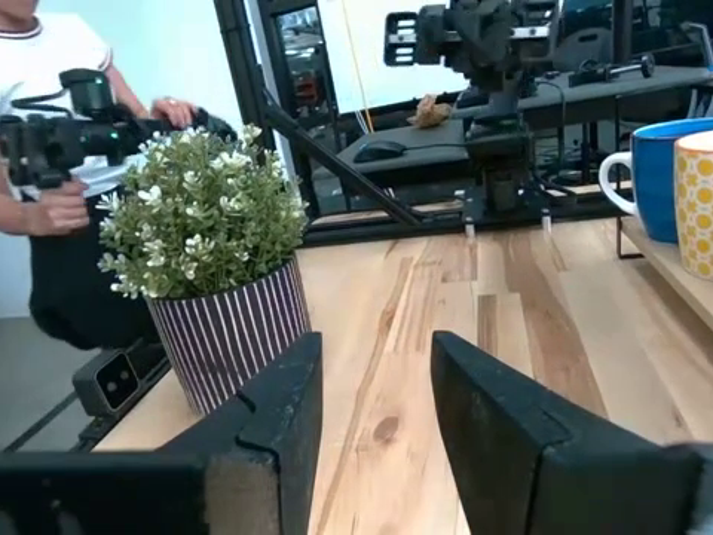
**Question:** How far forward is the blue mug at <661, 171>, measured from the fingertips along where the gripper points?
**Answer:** Along the gripper's pointing direction, the blue mug at <661, 171> lies ahead of the fingertips by 34.1cm.

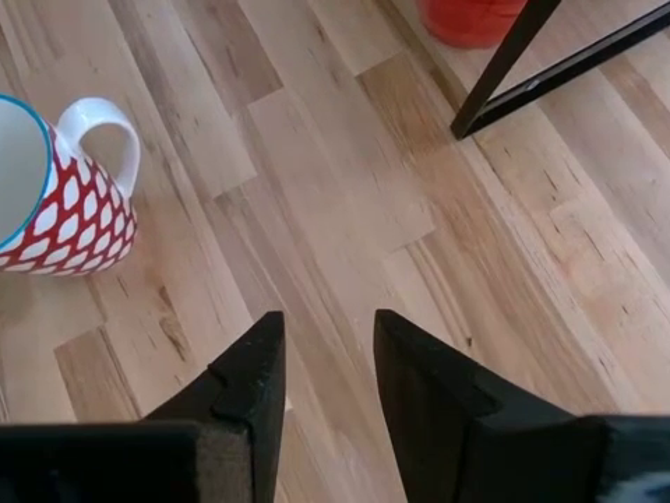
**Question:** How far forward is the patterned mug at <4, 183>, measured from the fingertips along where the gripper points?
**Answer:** Along the gripper's pointing direction, the patterned mug at <4, 183> lies ahead of the fingertips by 15.1cm.

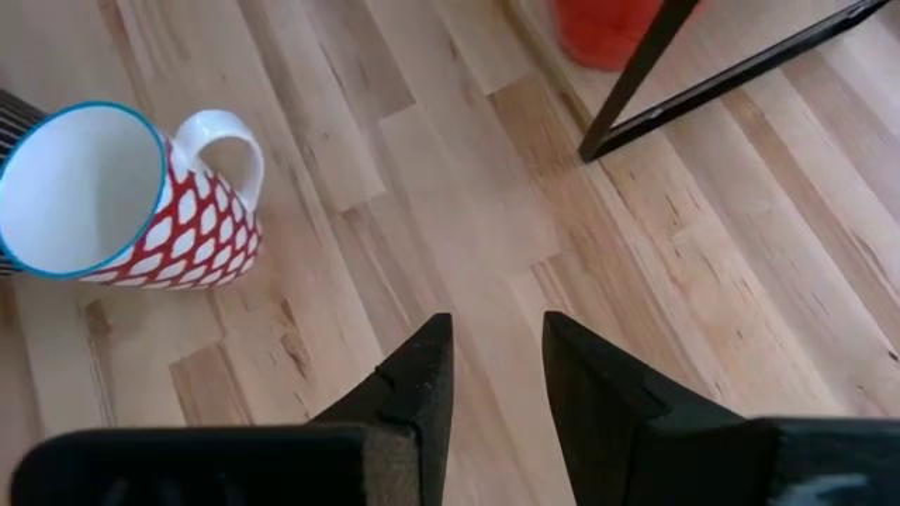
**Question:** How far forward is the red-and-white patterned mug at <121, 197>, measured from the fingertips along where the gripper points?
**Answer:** Along the gripper's pointing direction, the red-and-white patterned mug at <121, 197> lies ahead of the fingertips by 14.0cm.

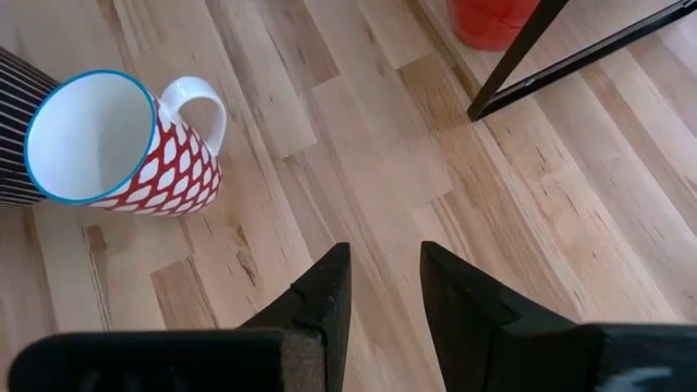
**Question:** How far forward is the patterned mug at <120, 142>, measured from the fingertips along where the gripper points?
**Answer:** Along the gripper's pointing direction, the patterned mug at <120, 142> lies ahead of the fingertips by 14.5cm.

